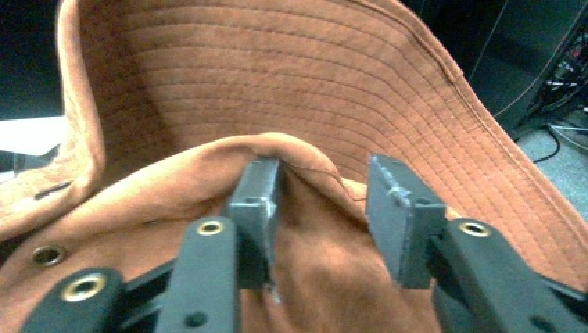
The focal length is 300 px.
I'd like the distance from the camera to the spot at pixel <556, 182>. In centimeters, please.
Looking through the camera, the spot at pixel <556, 182> is about 130.3 cm away.

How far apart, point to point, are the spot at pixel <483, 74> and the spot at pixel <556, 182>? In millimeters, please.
The direct distance between the spot at pixel <483, 74> and the spot at pixel <556, 182> works out to 584 mm.

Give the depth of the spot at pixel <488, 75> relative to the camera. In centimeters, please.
The range from the camera to the spot at pixel <488, 75> is 123.9 cm.

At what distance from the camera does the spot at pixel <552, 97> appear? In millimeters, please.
In camera coordinates, the spot at pixel <552, 97> has a depth of 1419 mm.

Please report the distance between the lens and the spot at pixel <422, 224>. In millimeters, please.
The spot at pixel <422, 224> appears at a camera distance of 73 mm.

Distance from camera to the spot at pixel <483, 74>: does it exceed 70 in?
nope

